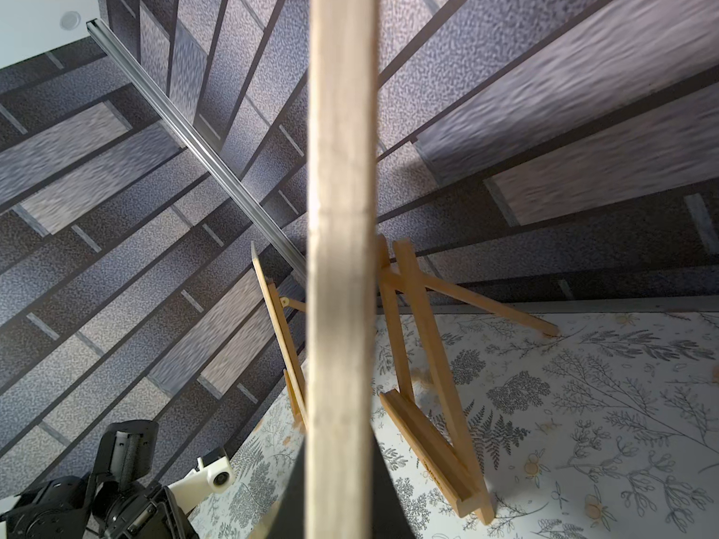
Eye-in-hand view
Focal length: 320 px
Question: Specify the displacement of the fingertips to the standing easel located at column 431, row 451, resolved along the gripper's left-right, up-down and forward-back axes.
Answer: right by 10.4 centimeters, down by 25.2 centimeters, forward by 16.6 centimeters

